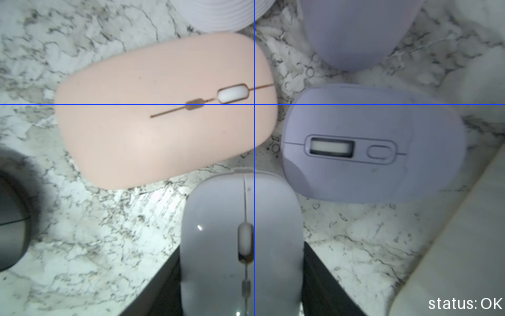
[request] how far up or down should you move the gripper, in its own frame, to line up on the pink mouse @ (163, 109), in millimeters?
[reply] up 69
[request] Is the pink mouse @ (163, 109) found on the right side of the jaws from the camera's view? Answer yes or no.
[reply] no
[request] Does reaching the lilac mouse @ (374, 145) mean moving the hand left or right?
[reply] right
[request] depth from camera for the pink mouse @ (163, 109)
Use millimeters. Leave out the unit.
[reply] 80
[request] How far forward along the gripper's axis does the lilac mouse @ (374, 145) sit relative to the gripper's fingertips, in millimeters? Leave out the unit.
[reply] 15
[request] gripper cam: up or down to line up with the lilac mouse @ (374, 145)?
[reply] up
